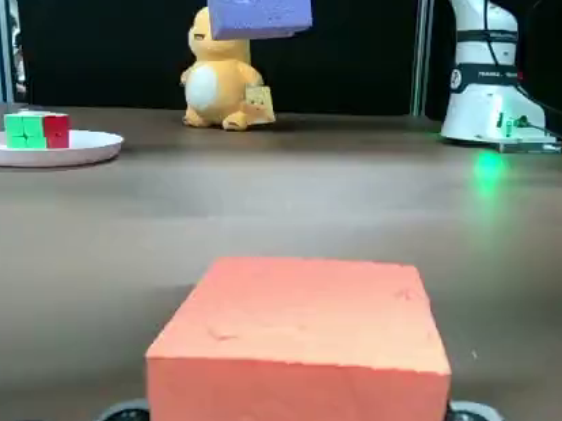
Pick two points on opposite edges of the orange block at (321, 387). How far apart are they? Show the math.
Physical size ≈ 5.8 cm
Opposite edges: (148, 387), (448, 387)
Size in pixels = 448 − 148 = 300 px
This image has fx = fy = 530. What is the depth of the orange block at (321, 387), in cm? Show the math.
Distance = focal length × physical size ÷ size in pixels = 530 × 5.8 ÷ 300 = 10.2 cm
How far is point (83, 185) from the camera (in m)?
0.51
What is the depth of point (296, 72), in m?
1.55
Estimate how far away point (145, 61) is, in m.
1.43
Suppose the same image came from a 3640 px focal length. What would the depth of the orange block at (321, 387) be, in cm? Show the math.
Distance = focal length × physical size ÷ size in pixels = 3640 × 5.8 ÷ 300 = 70.4 cm
